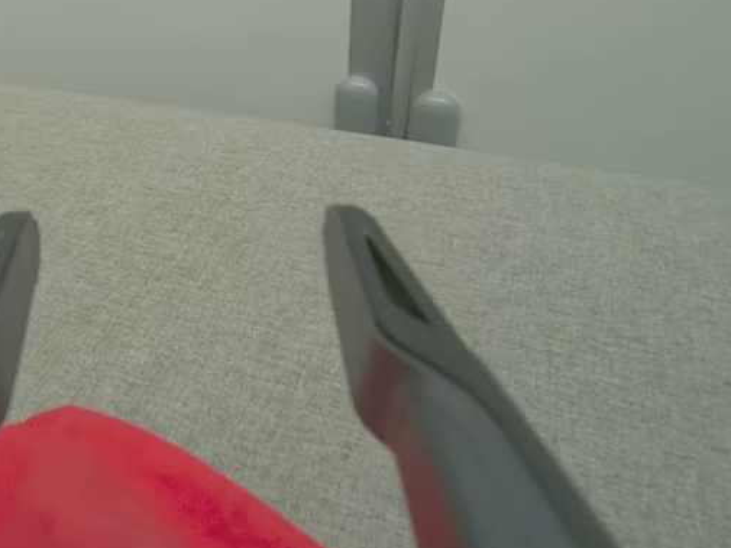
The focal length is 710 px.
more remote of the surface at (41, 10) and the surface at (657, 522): The surface at (41, 10).
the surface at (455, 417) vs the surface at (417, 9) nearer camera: The surface at (455, 417).
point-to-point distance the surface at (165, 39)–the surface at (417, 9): 244mm.
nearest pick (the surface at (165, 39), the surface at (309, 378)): The surface at (309, 378).
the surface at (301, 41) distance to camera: 643mm.
